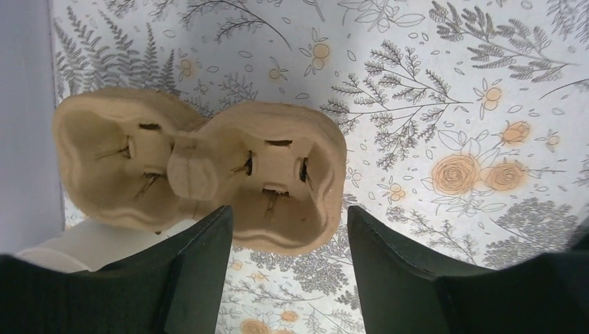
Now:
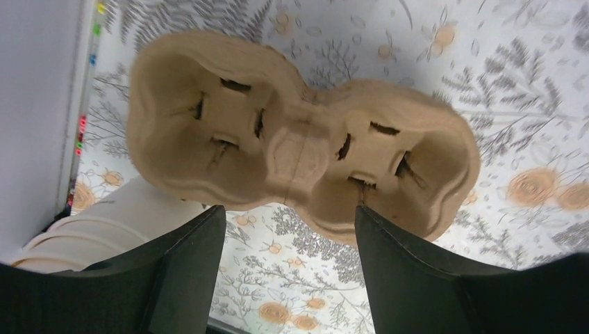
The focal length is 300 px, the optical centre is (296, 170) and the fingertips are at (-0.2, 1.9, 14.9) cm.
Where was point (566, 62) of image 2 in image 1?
[439, 52]
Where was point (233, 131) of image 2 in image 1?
[159, 164]
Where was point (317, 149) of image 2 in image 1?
[201, 169]
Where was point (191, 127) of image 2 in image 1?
[125, 165]
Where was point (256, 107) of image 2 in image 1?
[169, 141]
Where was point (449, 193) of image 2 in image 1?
[326, 191]
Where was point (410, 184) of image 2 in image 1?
[309, 188]
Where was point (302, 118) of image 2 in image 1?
[189, 144]
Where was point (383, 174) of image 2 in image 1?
[291, 182]
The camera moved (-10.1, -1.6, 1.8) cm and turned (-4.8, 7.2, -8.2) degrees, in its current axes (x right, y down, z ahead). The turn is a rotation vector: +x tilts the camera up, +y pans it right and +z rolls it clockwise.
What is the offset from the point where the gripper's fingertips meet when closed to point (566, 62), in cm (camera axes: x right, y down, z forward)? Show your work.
Match in image 1: (439, 52)
Lens distortion: small
Without the rotation = (439, 52) rotated by (4.8, -7.2, 8.2) degrees = (416, 48)
Parallax in x = 416 - 566 = -150 px
Pixels from centre = 416 - 296 = 120 px
Depth = (focal length × move right - pixels from centre × move ahead) / parallax = (300 × (-10.1) - 120 × 1.8) / (-150) = (-3030 - 216) / (-150) = -3246 / (-150) = 21.6 cm
Right of the camera ≈ 19.7 cm
Down from the camera ≈ -7.9 cm
From the fingertips = (right, down, depth) - fingertips = (19.7, -7.9, 21.6) - (-0.2, 1.9, 14.9) = (19.9, -9.8, 6.7) cm
Between the fingers? no
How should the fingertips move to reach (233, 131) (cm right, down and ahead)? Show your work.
Match in image 1: (159, 164)
Lens distortion: small
Without the rotation = (159, 164) rotated by (4.8, -7.2, 8.2) degrees = (113, 114)
Parallax in x = 113 - 233 = -120 px
Pixels from centre = 113 - 296 = -183 px
Depth = (focal length × move right - pixels from centre × move ahead) / parallax = (300 × (-10.1) - (-183) × 1.8) / (-120) = (-3030 - (-329.4)) / (-120) = -2700.6 / (-120) = 22.5 cm
Right of the camera = (x - centre x) × depth / focal length = (233 - 296) × 22.5 / 300 = -4.7 cm
Down from the camera = (y - centre y) × depth / focal length = (131 - 170) × 22.5 / 300 = -2.9 cm
From the fingertips = (right, down, depth) - fingertips = (-4.7, -2.9, 22.5) - (-0.2, 1.9, 14.9) = (-4.5, -4.8, 7.6) cm
Between the fingers? no
